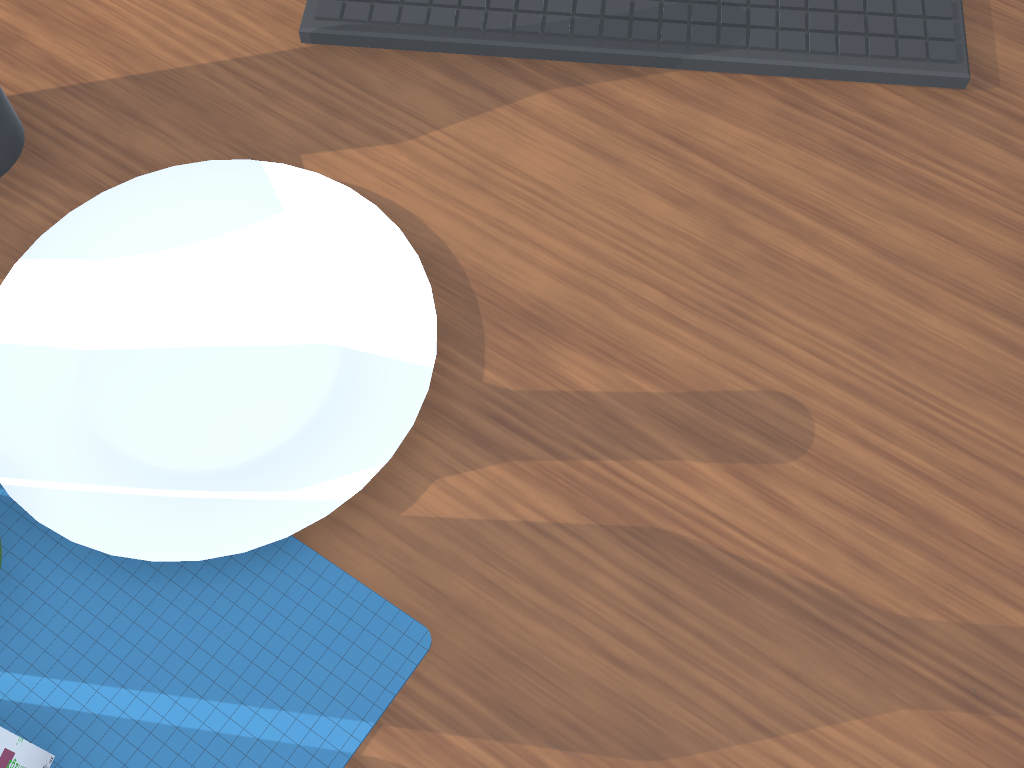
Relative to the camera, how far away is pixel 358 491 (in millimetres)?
593

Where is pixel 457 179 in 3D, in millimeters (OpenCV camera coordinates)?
(-34, -127, 712)

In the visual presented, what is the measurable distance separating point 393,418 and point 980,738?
12.99 inches

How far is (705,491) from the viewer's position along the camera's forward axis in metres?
0.609

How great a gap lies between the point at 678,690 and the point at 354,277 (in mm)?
291

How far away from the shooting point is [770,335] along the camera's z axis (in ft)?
2.147

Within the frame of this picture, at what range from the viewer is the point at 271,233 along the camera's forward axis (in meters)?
0.683

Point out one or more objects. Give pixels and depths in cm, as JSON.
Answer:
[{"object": "plate", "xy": [209, 359], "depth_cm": 64.5}]

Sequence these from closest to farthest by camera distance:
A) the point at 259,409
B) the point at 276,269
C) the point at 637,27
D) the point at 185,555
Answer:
the point at 185,555
the point at 259,409
the point at 276,269
the point at 637,27

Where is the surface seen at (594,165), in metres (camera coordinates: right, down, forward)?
(0.051, -0.136, 0.715)

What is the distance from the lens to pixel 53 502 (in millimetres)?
594

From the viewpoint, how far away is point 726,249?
2.242 ft

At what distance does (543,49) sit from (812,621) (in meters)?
0.400

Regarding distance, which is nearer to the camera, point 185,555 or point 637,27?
point 185,555

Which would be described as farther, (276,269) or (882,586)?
(276,269)

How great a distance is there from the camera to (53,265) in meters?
0.667

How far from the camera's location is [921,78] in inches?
28.89

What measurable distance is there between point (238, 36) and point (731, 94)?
33.0 centimetres
